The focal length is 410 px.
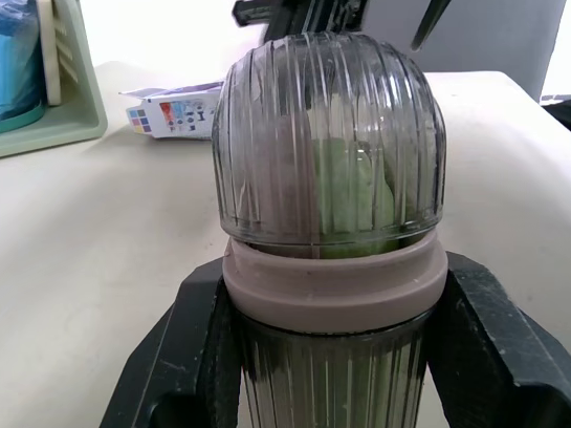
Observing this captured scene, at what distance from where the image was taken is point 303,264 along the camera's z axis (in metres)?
0.06

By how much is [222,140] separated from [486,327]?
51 millimetres

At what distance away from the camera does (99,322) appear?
20.2 cm

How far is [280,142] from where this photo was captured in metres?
0.06

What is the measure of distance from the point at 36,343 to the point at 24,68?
0.37m

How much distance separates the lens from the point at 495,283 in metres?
0.07

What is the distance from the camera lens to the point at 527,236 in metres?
0.22

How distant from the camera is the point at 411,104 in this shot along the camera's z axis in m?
0.07

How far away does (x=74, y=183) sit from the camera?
0.35 meters

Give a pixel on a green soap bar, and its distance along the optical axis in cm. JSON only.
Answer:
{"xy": [348, 183], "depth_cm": 6.2}

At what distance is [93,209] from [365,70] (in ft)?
0.94

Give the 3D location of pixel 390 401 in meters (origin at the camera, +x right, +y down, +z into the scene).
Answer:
(0.019, 0.035, 0.075)

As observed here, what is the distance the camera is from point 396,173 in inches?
2.52

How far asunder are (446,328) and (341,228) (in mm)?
28

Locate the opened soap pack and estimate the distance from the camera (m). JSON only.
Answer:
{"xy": [176, 109], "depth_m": 0.346}

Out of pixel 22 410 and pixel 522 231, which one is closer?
pixel 22 410

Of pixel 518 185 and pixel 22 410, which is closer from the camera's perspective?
pixel 22 410

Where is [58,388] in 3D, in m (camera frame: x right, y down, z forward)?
(-0.097, 0.075, 0.172)

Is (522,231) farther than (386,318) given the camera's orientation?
Yes
